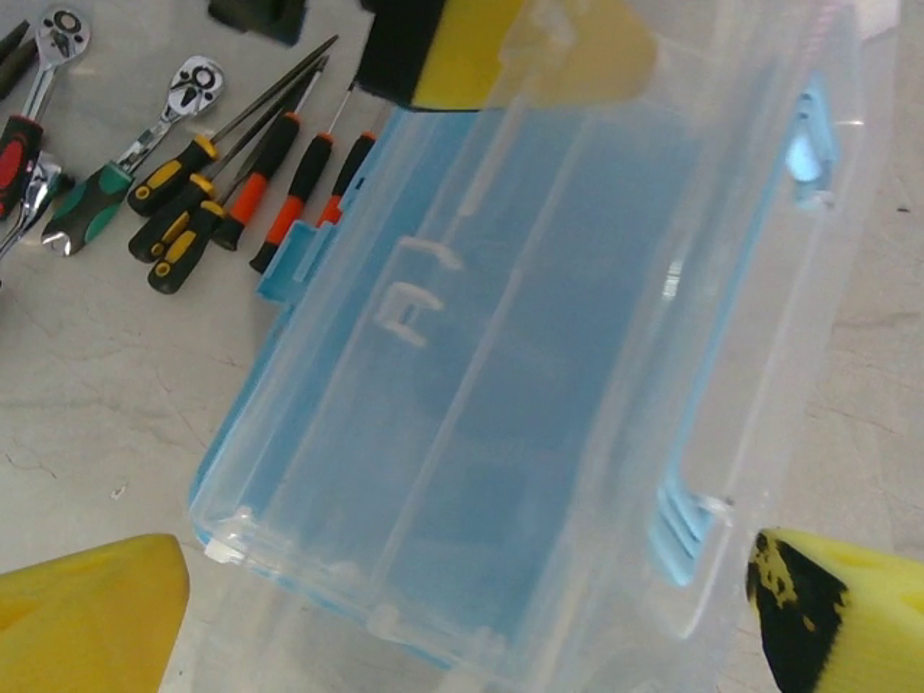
[request] Pulling the screwdrivers seen at (246, 181) toward the side edge of the photo it's closest to: left or right?
[reply] left
[request] If the ratchet wrenches seen at (186, 88) were pushed directly toward the centre of the photo, which way would it move in the image, right or left?
[reply] right
[request] When adding a border on one side to centre the ratchet wrenches seen at (186, 88), which side gets the border, right or left?
[reply] left
